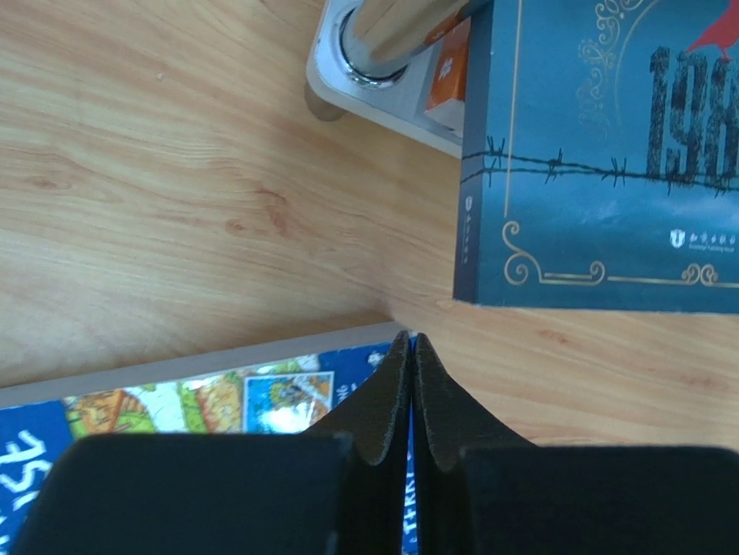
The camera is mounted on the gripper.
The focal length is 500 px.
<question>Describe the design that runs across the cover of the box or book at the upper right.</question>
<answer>Strands of barbed wire run across the cover, with ornamental gold lines along its edges.</answer>
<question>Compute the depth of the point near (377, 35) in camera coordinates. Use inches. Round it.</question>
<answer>6 inches</answer>
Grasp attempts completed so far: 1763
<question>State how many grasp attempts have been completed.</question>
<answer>1763 grasp attempts</answer>
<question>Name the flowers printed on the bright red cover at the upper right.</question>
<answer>The cover at the upper right is blue rather than red, and it shows barbed wire instead of flowers.</answer>
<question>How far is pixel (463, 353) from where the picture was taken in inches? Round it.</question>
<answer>11 inches</answer>
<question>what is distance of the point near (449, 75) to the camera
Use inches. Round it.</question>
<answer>6 inches</answer>
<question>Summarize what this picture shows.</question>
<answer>A dark two-fingered gripper hovers over a wood-grain surface holding a colorful illustrated box or book, a blue one with barbed-wire artwork, and a silver stand-like object with a small orange item.</answer>
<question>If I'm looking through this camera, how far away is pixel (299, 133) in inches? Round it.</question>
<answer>10 inches</answer>
